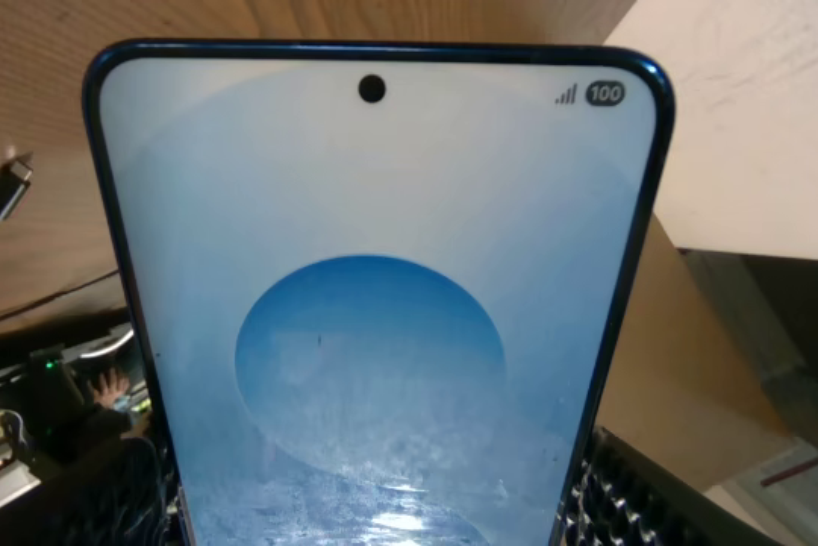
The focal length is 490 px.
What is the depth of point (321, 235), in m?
0.074
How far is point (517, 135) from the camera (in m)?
0.067
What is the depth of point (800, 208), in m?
0.512
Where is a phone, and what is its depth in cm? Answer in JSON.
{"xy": [377, 197], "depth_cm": 7.1}
